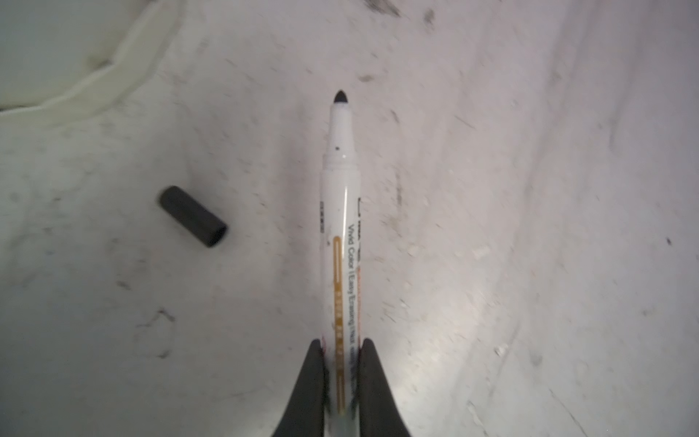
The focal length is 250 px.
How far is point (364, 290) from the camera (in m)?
0.129
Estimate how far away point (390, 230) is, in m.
0.132
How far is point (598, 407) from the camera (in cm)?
12.3
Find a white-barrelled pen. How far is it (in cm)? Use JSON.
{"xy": [341, 233], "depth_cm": 7.7}
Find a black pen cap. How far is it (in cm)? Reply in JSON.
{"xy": [193, 215], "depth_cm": 12.2}
